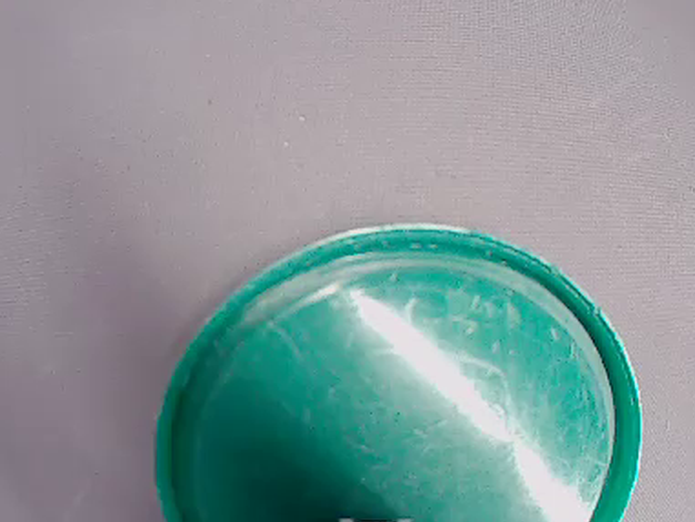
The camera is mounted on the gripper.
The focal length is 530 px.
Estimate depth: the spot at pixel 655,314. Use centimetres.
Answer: 8.4 centimetres
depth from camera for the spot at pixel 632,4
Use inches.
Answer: 3.6 inches
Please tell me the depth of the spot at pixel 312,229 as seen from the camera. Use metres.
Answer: 0.084 metres
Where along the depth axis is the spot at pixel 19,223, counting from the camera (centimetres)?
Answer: 8.3 centimetres
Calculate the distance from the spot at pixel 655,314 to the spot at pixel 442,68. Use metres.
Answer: 0.063 metres
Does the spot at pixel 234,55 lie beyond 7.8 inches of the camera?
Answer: no
